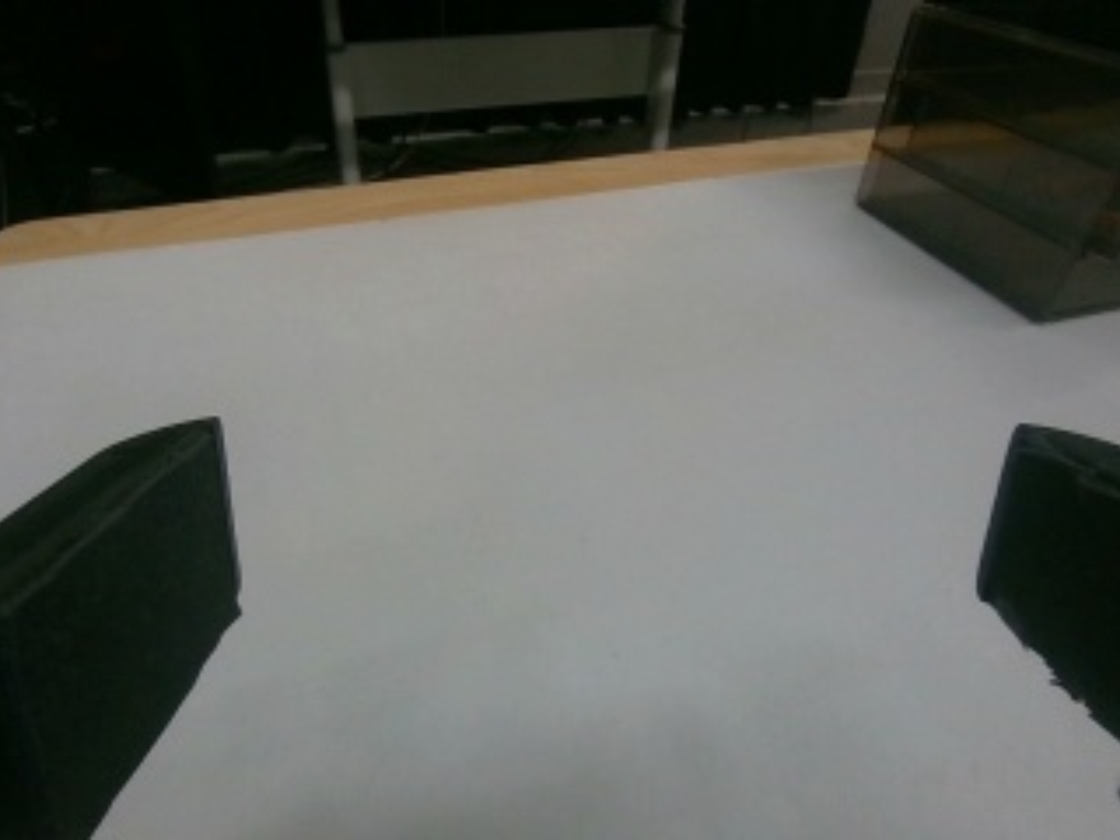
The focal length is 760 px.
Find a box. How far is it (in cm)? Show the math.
Location: (1072, 166)
Endpoints: (1052, 315), (1100, 50)
Size in the image = √((1100 − 1052)² + (315 − 50)²) = 269 px
True size ≈ 10.5 cm
Depth = focal length × true size ÷ size in the image = 760 × 10.5 ÷ 269 = 29.7 cm
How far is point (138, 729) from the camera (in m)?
0.069
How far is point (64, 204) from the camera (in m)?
1.521
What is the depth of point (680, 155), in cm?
53.0
